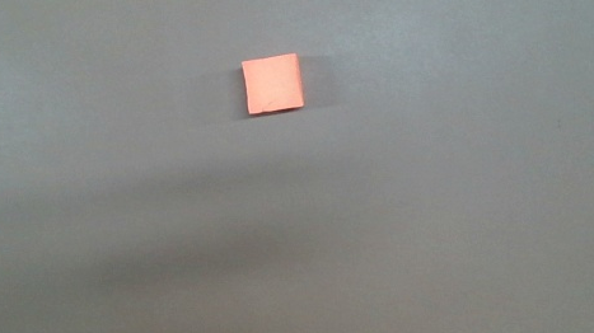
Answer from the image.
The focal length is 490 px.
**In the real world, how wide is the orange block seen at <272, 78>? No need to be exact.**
About 6 cm, judging by the image.

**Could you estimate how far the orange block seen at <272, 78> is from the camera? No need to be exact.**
That's 56 cm.

